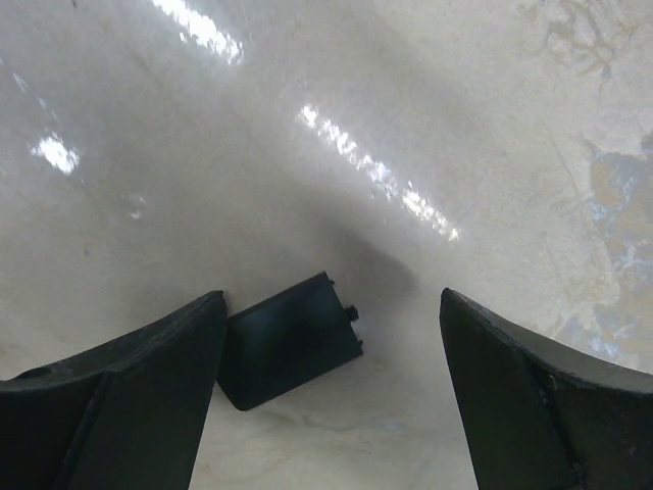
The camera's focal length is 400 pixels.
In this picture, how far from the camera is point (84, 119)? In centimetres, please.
I'd estimate 12.9 cm.

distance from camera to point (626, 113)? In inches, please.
I'd estimate 6.5 in.

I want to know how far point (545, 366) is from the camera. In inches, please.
That's 3.1 in.

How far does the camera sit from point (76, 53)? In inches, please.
4.9 in, roughly.

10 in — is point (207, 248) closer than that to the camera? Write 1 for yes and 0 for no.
1

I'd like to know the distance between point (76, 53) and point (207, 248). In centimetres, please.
That's roughly 7.3 cm.

